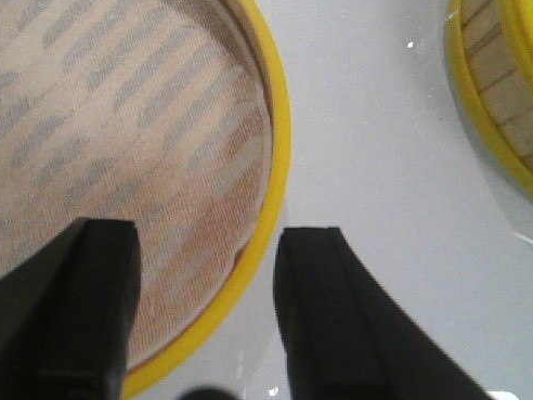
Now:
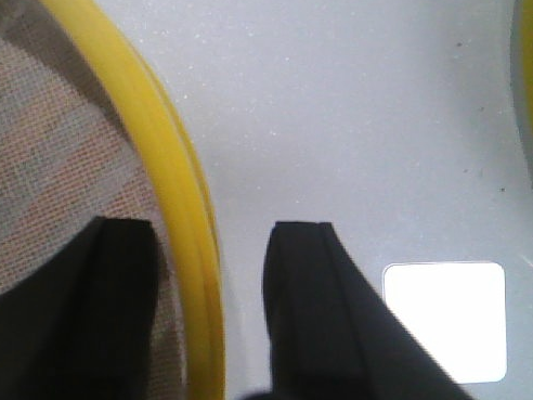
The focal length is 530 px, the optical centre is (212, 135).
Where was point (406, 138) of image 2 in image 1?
[384, 87]
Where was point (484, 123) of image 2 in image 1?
[428, 81]
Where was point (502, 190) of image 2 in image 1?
[440, 119]
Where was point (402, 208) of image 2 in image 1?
[382, 126]
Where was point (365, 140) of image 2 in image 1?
[360, 87]
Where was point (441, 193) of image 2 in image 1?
[405, 119]
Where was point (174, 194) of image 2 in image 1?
[269, 56]
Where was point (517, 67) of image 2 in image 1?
[446, 52]
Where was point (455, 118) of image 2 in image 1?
[412, 78]
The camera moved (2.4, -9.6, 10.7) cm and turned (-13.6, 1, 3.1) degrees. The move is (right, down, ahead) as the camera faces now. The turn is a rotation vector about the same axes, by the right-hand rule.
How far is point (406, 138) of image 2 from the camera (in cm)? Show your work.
Same point in image 1: (384, 87)
Lens distortion: small
With the camera's turn undone = (384, 87) rotated by (13.6, -1, -3.1) degrees = (376, -54)
Parallax in y = -54 - 138 = -192 px
Pixels from centre = -54 - 135 = -189 px
Depth = (focal length * move down - pixels from centre * move ahead) / parallax = (530 * (-9.6) - (-189) * 10.7) / (-192) = (-5088 - (-2022.3)) / (-192) = -3065.7 / (-192) = 16.0 cm
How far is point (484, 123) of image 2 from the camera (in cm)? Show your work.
Same point in image 1: (428, 81)
Lens distortion: small
With the camera's turn undone = (428, 81) rotated by (13.6, -1, -3.1) degrees = (422, -63)
Parallax in y = -63 - 123 = -186 px
Pixels from centre = -63 - 135 = -198 px
Depth = (focal length * move down - pixels from centre * move ahead) / parallax = (530 * (-9.6) - (-198) * 10.7) / (-186) = (-5088 - (-2118.6)) / (-186) = -2969.4 / (-186) = 16.0 cm
